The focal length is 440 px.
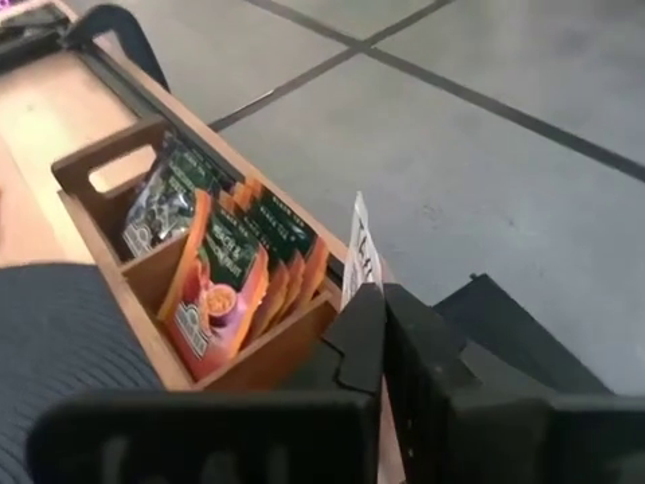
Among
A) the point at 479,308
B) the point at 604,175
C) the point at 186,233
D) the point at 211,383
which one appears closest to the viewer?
the point at 211,383

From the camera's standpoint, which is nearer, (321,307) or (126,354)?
(321,307)

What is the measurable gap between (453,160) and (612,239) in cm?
52.1

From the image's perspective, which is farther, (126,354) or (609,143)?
(609,143)

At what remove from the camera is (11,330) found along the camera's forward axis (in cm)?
24.8

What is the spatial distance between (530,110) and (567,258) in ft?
2.188

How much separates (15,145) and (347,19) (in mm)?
2145

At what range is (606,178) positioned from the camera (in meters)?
1.288

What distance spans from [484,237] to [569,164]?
0.416 m

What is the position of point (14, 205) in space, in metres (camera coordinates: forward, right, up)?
(0.322, -0.226, 0.027)

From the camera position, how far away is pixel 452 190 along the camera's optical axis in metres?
1.349

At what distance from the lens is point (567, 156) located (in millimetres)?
1369

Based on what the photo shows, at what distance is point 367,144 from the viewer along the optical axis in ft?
5.091

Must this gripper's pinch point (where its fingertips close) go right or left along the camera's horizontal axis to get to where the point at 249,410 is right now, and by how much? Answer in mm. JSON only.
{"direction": "left", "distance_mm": 19}

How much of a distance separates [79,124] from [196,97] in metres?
1.667

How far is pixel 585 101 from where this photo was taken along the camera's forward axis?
153.1 centimetres

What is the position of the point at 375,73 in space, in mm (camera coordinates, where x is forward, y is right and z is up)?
(1842, 226, 718)

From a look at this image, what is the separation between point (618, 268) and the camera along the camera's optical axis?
1.093 metres

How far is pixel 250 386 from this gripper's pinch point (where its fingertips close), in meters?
0.081

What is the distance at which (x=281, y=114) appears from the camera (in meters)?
1.744

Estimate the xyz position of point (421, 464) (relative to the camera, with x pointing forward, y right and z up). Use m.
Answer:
(0.072, 0.017, -0.037)

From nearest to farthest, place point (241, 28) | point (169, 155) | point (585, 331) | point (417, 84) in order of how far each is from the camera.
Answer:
point (169, 155), point (585, 331), point (417, 84), point (241, 28)

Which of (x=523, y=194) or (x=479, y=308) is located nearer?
(x=479, y=308)

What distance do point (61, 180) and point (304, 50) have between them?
2.028 meters

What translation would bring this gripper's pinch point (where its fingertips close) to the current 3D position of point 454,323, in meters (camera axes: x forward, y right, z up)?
(0.487, 0.170, -0.094)

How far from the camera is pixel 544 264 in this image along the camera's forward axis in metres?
1.132

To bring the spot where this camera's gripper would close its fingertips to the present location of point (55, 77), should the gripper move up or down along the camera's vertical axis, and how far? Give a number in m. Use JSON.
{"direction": "up", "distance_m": 0.185}
